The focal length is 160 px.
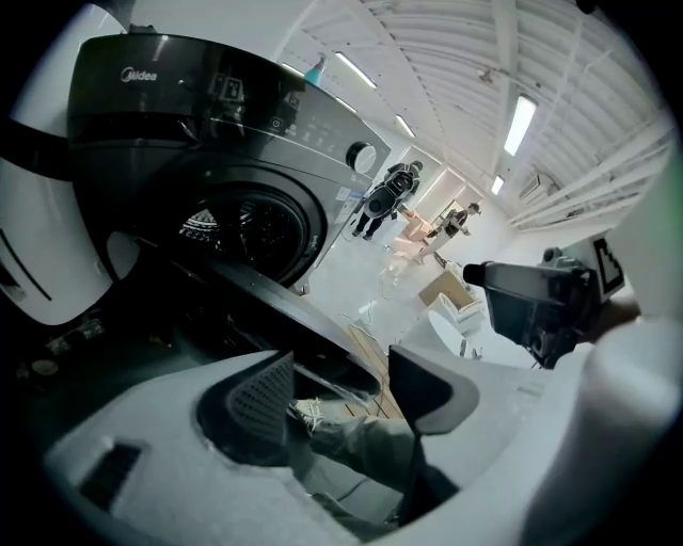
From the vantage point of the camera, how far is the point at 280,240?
1.570 ft

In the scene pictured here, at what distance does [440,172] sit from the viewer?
439.1 centimetres

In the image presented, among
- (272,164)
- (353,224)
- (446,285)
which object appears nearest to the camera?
(272,164)

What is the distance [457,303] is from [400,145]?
5506 millimetres

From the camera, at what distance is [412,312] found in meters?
1.96

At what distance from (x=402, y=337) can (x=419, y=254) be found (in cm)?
266.8

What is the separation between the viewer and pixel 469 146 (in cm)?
262.1

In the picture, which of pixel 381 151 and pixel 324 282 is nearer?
pixel 381 151

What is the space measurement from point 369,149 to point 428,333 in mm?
1421

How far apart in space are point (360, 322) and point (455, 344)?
0.85 m

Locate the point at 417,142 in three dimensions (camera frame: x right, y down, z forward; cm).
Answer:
(264.6, -436.7, 440.3)

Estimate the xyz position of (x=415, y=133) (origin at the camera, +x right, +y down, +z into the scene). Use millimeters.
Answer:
(2380, -4314, 3974)

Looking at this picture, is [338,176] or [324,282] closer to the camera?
[338,176]

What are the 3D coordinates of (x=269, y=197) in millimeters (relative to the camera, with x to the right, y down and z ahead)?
(-135, -134, 276)

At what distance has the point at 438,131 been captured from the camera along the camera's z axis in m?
3.04

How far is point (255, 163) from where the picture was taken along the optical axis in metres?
0.20

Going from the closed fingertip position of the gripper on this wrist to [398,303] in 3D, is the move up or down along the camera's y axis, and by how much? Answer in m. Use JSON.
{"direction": "down", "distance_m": 0.388}

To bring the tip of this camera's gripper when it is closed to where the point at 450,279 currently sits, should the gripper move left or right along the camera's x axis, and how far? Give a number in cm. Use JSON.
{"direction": "right", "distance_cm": 154.5}

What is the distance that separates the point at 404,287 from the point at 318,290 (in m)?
1.46

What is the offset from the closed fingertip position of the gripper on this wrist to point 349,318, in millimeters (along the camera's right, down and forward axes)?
(68, 394, 1298)

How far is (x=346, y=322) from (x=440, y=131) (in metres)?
4.96

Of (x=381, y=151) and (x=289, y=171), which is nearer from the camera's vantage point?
(x=289, y=171)

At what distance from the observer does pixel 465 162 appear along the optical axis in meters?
3.35

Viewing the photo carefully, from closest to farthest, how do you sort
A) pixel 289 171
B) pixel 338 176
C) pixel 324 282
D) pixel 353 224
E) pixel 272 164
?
pixel 272 164 < pixel 289 171 < pixel 338 176 < pixel 324 282 < pixel 353 224

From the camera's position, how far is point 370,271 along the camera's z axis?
215.0 centimetres

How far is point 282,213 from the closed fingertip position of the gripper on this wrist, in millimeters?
320

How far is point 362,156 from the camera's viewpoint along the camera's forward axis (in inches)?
11.52
